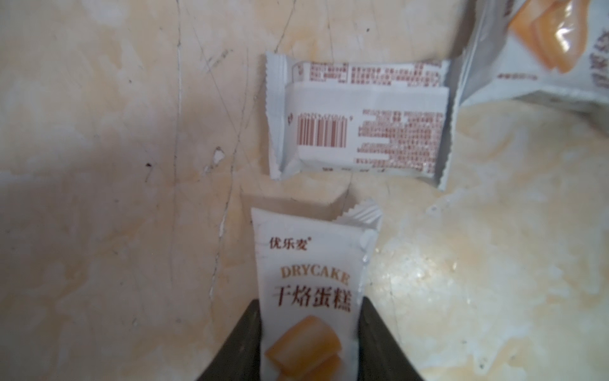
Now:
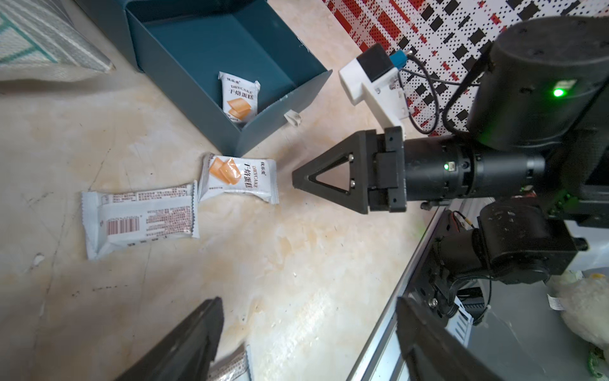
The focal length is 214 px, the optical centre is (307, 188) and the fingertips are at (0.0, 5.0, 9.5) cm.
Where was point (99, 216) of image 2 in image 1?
[288, 104]
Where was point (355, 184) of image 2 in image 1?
out of view
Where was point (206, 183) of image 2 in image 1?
[490, 60]
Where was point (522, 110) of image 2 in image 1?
out of view
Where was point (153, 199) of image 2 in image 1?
[376, 86]
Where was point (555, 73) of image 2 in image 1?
out of view
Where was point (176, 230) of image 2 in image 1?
[409, 163]
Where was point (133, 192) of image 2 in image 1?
[342, 64]
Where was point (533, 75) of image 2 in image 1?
out of view
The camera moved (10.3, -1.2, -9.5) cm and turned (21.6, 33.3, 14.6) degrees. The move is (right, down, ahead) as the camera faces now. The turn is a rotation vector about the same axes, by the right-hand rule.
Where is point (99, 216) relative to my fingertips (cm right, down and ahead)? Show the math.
Same point in image 1: (288, 104)
Lens distortion: small
With the camera's turn undone = (288, 104) rotated by (-21.6, -33.3, -14.6) degrees = (129, 207)
Shift in x = 129 - 99 = 30 px
Pixels from centre = 129 - 307 = -178 px
Depth = (focal length × move right - pixels from centre × move ahead) / shift = (214 × 10.3 - (-178) × (-9.5)) / 30 = (2204.2 - 1691) / 30 = 513.2 / 30 = 17.1 cm
Right of the camera = (x - centre x) × depth / focal length = (99 - 307) × 17.1 / 214 = -16.6 cm
Down from the camera = (y - centre y) × depth / focal length = (216 - 188) × 17.1 / 214 = 2.2 cm
Offset = (right, down, depth) - fingertips = (-16.6, 2.2, 17.1) - (0.0, 5.0, 9.5) = (-16.6, -2.8, 7.6) cm
If I closed now, would that point be between the fingertips? no
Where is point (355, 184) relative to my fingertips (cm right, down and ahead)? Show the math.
Same point in image 1: out of view, so can't triangulate
Estimated depth ≈ 18.8 cm
Right of the camera = (x - centre x) × depth / focal length = (355 - 307) × 18.8 / 214 = 4.2 cm
Down from the camera = (y - centre y) × depth / focal length = (184 - 188) × 18.8 / 214 = -0.4 cm
Offset = (right, down, depth) - fingertips = (4.2, -0.4, 18.8) - (0.0, 5.0, 9.5) = (4.2, -5.4, 9.3) cm
If I closed now, would that point be between the fingertips? no
